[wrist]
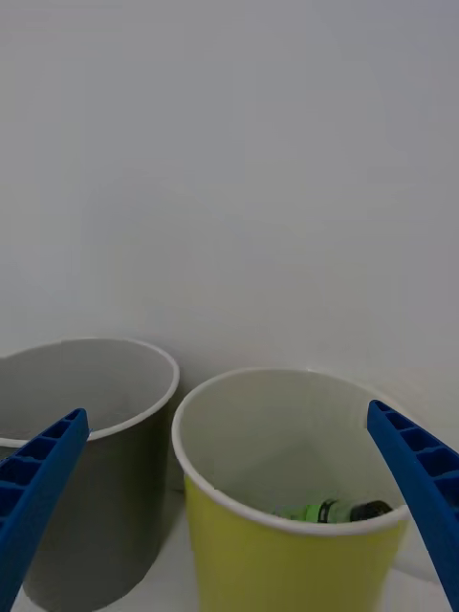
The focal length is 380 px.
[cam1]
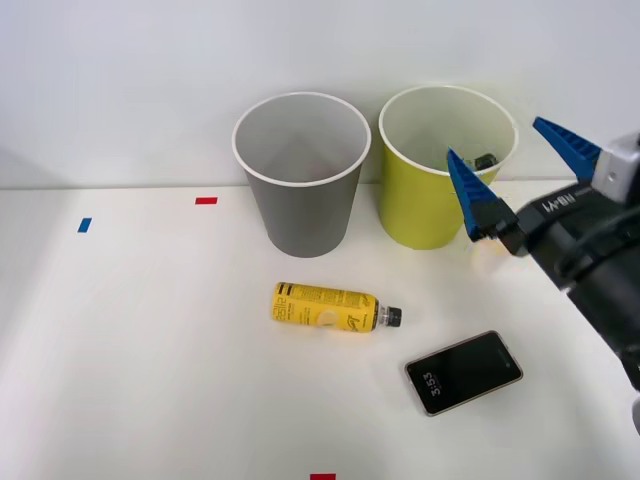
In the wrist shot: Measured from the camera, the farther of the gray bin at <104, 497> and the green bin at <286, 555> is the gray bin.
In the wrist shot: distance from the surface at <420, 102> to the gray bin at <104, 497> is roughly 42.3 centimeters
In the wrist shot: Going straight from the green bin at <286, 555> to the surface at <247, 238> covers 26.8 centimeters.
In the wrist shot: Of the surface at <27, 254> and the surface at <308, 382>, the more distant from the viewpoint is the surface at <27, 254>.
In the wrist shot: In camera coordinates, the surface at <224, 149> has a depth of 36.4 centimeters.
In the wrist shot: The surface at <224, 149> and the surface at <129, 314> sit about 22.3 centimeters from each other.
